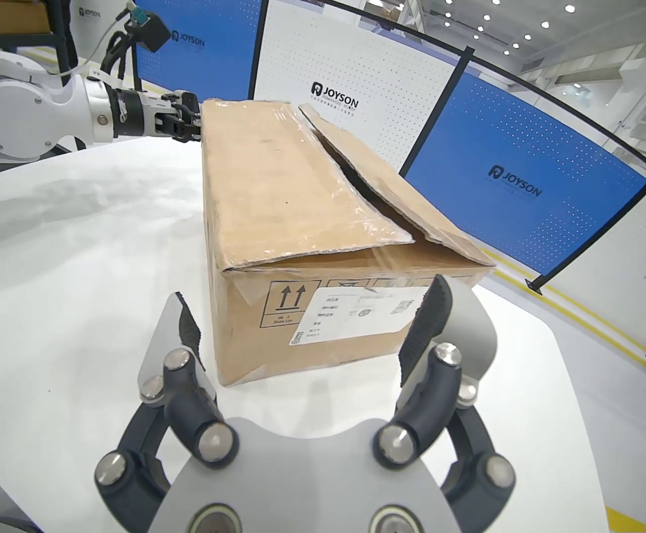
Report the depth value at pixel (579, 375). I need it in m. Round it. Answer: 1.45 m.
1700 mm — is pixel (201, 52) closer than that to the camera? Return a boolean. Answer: False
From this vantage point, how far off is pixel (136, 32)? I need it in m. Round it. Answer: 0.25 m.
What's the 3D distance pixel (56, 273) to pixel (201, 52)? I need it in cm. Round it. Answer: 274 cm.
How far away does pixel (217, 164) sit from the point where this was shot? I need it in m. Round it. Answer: 0.20 m.
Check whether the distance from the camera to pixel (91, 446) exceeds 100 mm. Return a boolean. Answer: True
